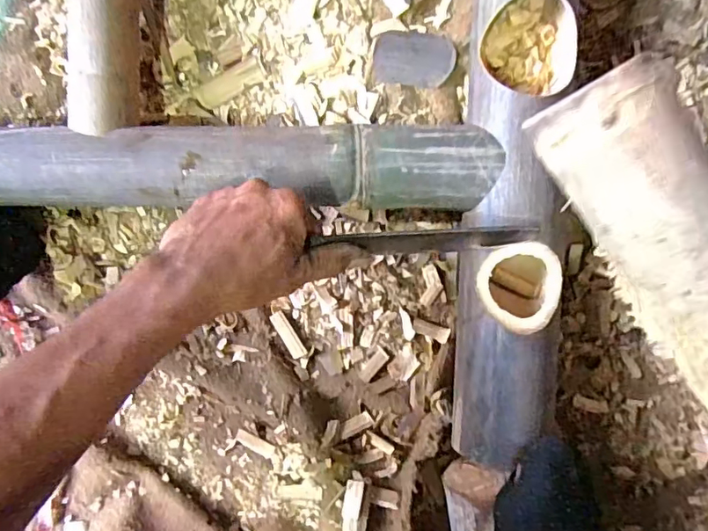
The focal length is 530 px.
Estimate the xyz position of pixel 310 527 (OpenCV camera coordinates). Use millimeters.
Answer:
(-42, 243, 483)

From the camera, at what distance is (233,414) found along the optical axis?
475 millimetres

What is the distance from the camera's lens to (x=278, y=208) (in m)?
0.353

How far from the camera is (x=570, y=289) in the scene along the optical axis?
0.482m

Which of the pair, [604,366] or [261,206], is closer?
[261,206]

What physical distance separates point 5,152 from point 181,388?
24.7 centimetres

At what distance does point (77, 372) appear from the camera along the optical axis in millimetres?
269

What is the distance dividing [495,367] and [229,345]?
0.745 feet

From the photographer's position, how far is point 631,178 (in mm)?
275

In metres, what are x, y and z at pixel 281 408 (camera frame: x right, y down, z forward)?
(-0.067, 0.127, 0.464)

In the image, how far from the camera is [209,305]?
0.321m

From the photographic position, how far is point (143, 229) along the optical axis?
0.475 m

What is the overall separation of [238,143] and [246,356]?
7.37 inches

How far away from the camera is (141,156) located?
1.308 feet

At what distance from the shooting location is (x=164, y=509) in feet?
1.537

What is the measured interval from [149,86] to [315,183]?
0.612 ft

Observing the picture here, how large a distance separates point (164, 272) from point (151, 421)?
22.5 cm

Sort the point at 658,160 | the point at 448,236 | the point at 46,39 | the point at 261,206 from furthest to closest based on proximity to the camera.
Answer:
the point at 46,39
the point at 448,236
the point at 261,206
the point at 658,160

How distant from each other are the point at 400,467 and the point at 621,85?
1.168 ft

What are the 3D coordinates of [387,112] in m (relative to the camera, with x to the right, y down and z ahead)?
(0.027, -0.136, 0.482)

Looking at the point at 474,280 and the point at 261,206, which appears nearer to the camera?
the point at 261,206

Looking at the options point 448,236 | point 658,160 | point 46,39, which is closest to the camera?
point 658,160
